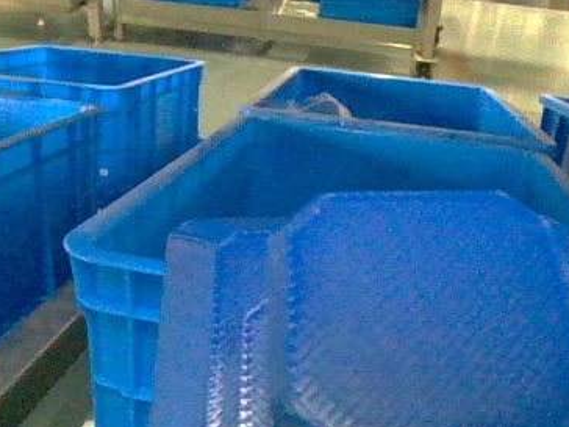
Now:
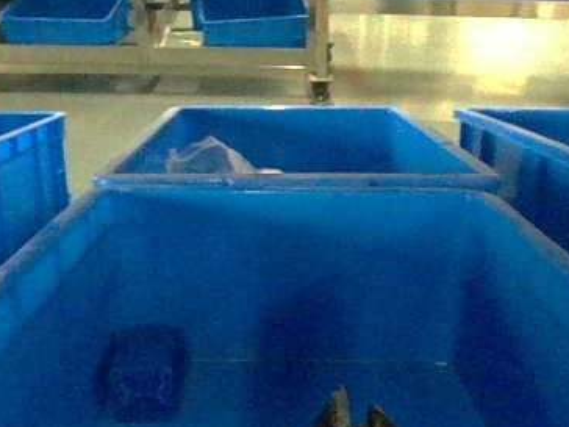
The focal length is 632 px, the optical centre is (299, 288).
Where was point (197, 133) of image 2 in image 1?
[314, 89]
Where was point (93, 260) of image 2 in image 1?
[237, 164]
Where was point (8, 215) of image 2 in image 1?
[158, 135]
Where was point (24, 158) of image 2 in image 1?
[173, 94]
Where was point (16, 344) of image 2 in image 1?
[197, 199]
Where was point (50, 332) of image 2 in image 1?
[211, 202]
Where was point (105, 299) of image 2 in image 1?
[240, 197]
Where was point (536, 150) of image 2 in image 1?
out of view
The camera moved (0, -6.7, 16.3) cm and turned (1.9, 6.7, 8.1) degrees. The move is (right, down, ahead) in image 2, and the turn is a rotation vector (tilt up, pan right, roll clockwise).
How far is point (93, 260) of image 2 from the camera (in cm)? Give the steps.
Match in image 1: (237, 164)
Lens distortion: small
Without the rotation = (237, 164) rotated by (-1.9, -6.7, -8.1) degrees = (146, 199)
Shift in y = 199 - 260 = -61 px
Pixels from centre = 199 - 288 = -89 px
Depth = (focal length · move down - pixels from centre · move ahead) / shift = (632 · (-6.7) - (-89) · 16.3) / (-61) = (-4234.4 - (-1450.7)) / (-61) = -2783.7 / (-61) = 45.6 cm
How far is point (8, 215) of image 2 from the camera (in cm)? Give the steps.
Match in image 1: (158, 135)
Lens distortion: small
Without the rotation = (158, 135) rotated by (-1.9, -6.7, -8.1) degrees = (60, 179)
Shift in x = 60 - 8 = 52 px
Pixels from centre = 60 - 299 = -239 px
Depth = (focal length · move right - pixels from centre · move ahead) / shift = (632 · 0 - (-239) · 16.3) / 52 = (0 - (-3895.7)) / 52 = 3895.7 / 52 = 74.9 cm
